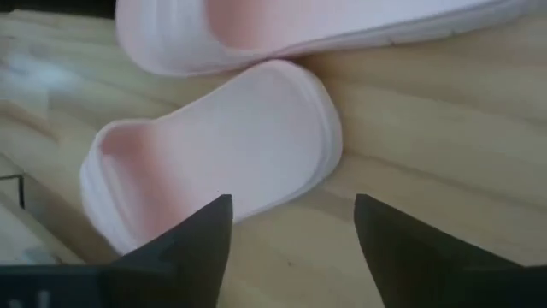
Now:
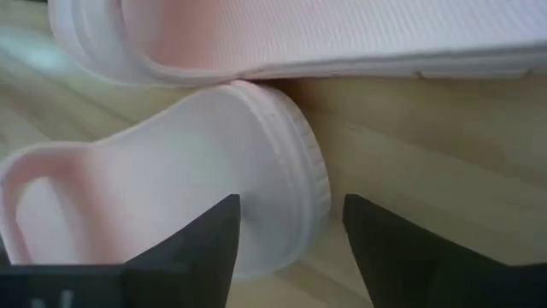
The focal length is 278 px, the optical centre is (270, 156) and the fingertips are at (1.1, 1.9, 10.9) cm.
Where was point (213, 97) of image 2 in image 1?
[260, 73]
